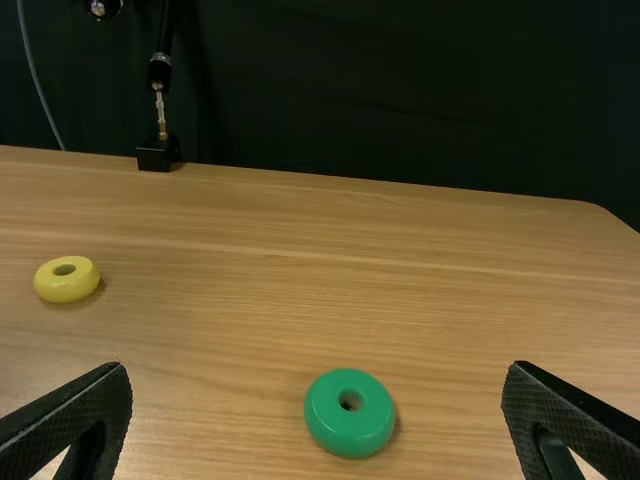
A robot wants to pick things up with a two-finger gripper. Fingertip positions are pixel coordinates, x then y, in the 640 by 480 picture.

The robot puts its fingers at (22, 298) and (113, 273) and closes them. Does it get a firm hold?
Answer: Yes

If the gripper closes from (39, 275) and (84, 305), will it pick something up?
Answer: Yes

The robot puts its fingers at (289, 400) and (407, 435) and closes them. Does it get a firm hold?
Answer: Yes

